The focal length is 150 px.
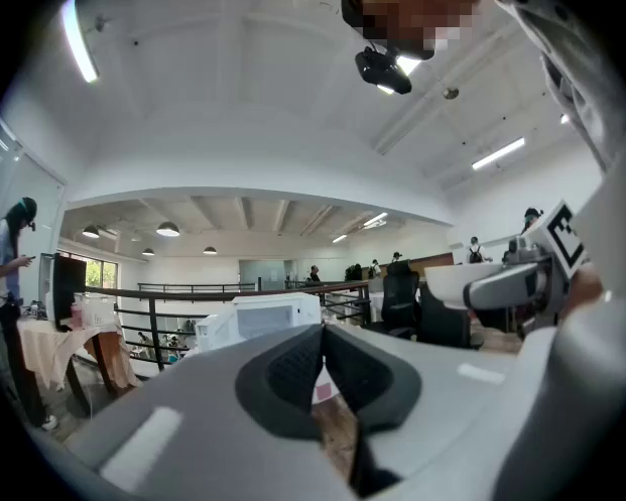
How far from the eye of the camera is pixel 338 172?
7.100 feet

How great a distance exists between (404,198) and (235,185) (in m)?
2.942

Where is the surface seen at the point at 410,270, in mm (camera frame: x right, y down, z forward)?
(1061, 223, 1471)

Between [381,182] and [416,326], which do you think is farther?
[381,182]

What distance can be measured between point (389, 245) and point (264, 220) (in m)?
5.136

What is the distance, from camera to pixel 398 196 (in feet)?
8.464

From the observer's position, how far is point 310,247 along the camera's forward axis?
20.742 ft

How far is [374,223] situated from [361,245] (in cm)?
149.3

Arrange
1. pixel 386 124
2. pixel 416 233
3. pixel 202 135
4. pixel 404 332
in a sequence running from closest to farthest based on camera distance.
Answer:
pixel 404 332, pixel 202 135, pixel 386 124, pixel 416 233

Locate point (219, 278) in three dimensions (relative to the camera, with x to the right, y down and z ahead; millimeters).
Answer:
(-3713, 1124, 5467)

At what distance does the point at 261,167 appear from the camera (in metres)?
1.763

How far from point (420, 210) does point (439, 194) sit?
4.957ft

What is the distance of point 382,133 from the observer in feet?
7.798

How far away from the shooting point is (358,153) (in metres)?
2.431

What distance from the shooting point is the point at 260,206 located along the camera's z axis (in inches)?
202.89

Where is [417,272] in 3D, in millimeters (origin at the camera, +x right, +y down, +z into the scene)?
(1101, 238, 1399)

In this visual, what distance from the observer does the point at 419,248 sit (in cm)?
450.9

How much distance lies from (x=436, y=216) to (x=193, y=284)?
27.133 feet

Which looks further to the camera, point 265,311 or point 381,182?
point 381,182

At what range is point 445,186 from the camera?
3.638m

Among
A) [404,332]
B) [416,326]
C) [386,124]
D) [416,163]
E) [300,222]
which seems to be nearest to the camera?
[404,332]

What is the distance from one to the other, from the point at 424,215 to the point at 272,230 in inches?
218.12

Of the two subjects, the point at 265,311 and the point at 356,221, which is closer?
the point at 265,311
